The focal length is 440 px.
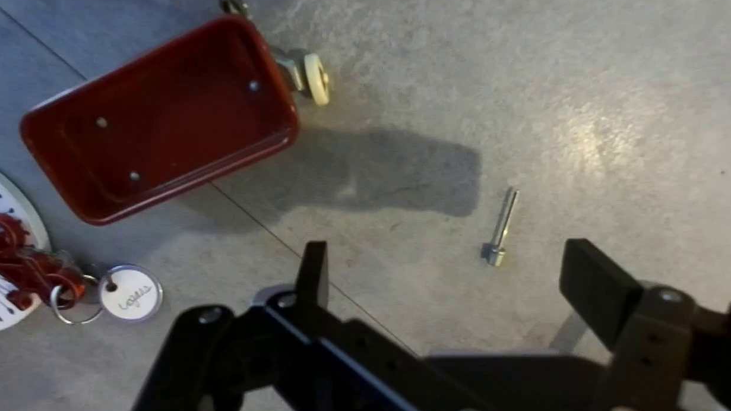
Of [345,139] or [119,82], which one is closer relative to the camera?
[119,82]

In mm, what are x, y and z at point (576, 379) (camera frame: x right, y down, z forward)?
(43, 35, 88)

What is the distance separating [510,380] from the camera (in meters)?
0.088

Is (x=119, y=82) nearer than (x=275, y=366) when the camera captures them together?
No

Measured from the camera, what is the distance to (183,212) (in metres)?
0.218

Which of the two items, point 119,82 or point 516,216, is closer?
point 119,82

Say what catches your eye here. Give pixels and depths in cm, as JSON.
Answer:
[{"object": "pale wheel", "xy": [316, 79], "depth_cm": 17.5}]

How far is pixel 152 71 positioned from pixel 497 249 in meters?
0.170

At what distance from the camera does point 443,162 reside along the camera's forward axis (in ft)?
0.672

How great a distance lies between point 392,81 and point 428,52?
2.0 centimetres

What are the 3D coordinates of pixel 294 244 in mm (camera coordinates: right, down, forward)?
(-36, 20, 222)

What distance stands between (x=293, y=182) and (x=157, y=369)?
0.129m

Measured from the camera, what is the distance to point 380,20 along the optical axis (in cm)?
18.6

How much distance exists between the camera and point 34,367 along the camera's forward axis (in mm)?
253

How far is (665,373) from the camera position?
0.081m

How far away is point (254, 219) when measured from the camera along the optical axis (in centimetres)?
21.8

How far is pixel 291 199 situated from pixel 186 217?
0.180ft

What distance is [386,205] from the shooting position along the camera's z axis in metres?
0.213
